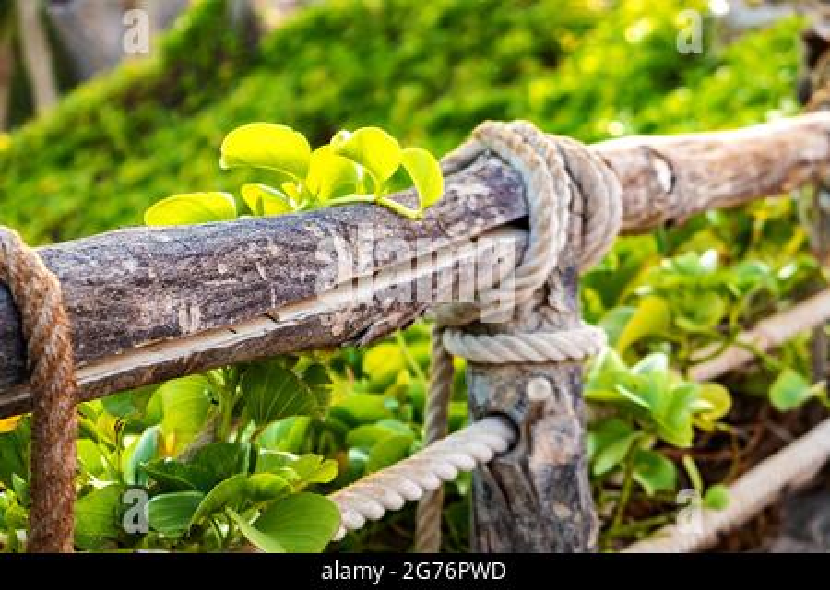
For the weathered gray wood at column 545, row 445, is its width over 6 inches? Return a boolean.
false

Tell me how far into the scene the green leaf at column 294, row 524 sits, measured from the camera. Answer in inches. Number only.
63.5

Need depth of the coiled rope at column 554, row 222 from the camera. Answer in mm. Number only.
1848

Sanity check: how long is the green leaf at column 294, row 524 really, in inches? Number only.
3.1

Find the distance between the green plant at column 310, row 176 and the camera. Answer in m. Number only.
1.698

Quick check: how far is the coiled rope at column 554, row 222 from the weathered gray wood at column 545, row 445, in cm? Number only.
22.5

